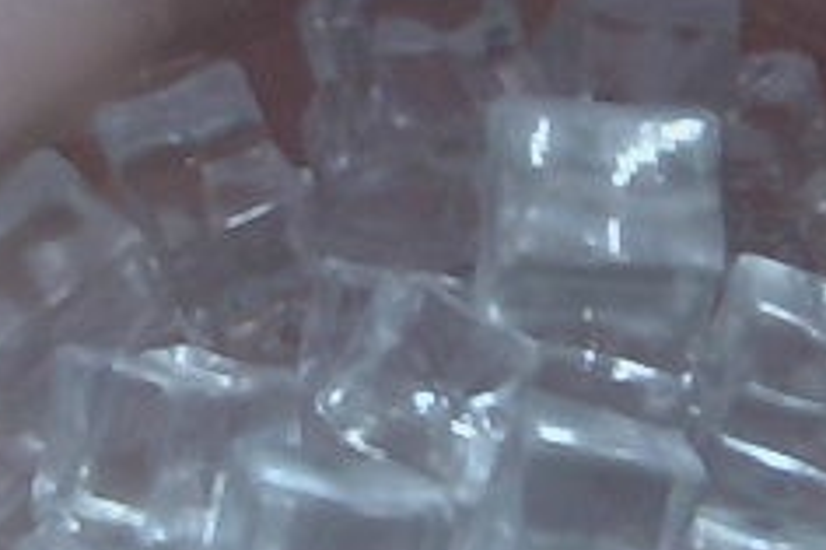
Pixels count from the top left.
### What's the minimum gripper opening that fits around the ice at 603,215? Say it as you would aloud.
three centimetres

